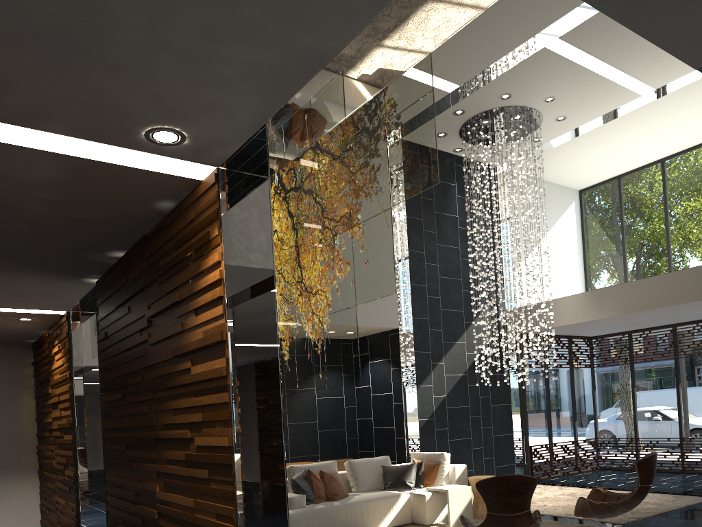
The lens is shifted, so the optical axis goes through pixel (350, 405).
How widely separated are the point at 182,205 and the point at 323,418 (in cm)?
676

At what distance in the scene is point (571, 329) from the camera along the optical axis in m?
11.0

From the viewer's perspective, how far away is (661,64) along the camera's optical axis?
8.00 metres

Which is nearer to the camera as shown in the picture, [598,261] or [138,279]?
[138,279]

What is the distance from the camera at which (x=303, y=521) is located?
656 cm

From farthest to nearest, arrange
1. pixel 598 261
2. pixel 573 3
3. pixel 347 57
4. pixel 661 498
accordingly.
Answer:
1. pixel 598 261
2. pixel 661 498
3. pixel 573 3
4. pixel 347 57

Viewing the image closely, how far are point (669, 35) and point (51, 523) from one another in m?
8.51

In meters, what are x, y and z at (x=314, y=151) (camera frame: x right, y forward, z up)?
(-0.29, 4.63, 1.99)

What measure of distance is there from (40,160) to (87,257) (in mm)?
1779

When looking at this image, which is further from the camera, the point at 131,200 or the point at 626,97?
the point at 626,97

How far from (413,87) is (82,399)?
4989 millimetres

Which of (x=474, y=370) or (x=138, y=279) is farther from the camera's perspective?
(x=474, y=370)

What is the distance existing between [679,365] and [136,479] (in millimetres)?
10215

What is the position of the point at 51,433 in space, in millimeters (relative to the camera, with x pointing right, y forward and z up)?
(-3995, 7873, -368)

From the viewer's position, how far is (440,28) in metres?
2.11

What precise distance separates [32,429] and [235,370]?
281 inches

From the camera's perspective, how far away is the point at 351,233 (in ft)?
14.0

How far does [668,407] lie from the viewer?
1126cm

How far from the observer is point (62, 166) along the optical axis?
9.96ft

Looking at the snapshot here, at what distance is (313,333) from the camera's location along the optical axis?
15.6ft

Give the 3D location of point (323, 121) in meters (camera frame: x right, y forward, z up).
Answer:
(-0.13, 2.73, 1.31)

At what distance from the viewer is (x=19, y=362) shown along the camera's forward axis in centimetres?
885

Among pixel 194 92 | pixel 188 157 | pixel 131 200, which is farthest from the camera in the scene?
pixel 131 200
